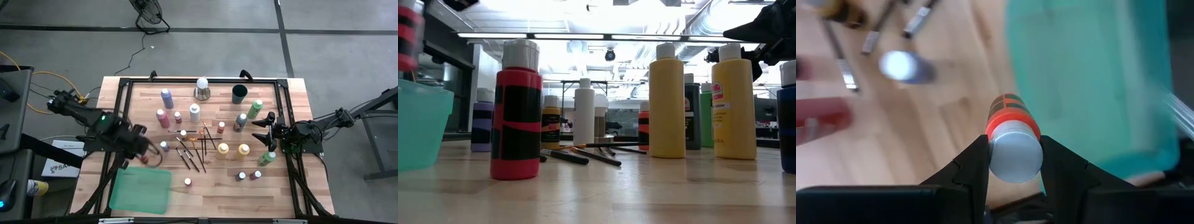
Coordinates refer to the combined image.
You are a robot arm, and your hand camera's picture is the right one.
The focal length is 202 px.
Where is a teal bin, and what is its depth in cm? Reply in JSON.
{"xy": [1094, 81], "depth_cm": 31.0}
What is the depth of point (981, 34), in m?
0.284
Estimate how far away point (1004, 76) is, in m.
0.295
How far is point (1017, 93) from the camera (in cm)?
30.1
